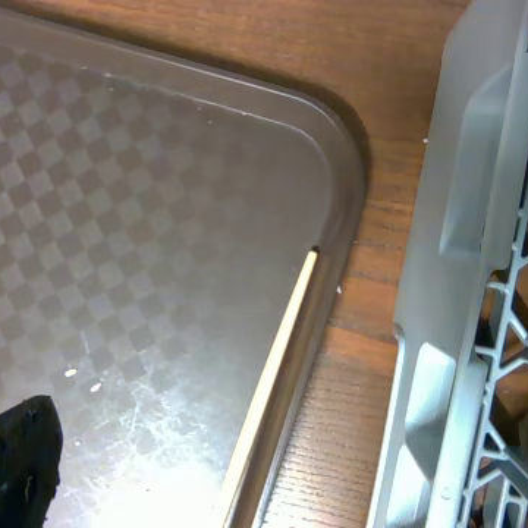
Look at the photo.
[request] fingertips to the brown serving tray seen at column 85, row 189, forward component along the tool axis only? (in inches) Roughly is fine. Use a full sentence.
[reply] Along the gripper's pointing direction, the brown serving tray seen at column 85, row 189 lies ahead of the fingertips by 7 inches.
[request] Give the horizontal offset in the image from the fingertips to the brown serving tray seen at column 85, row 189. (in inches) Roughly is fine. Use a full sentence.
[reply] Lining my fingers up with the brown serving tray seen at column 85, row 189 takes a sideways move of 4 inches to the left.
